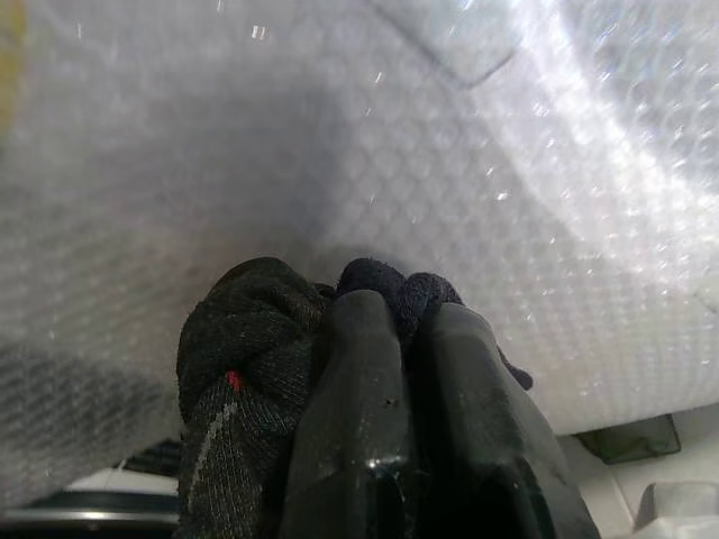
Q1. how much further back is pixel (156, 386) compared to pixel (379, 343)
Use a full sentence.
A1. Pixel (156, 386) is farther from the camera than pixel (379, 343) by 12.1 centimeters.

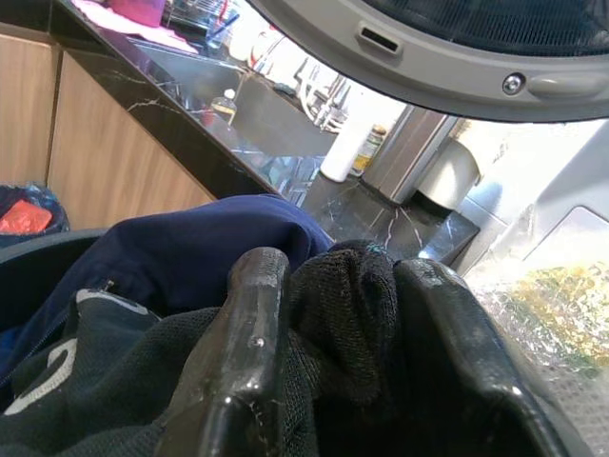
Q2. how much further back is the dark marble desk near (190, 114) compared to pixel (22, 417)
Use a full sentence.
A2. The dark marble desk near (190, 114) is farther from the camera than pixel (22, 417) by 61.7 centimeters.

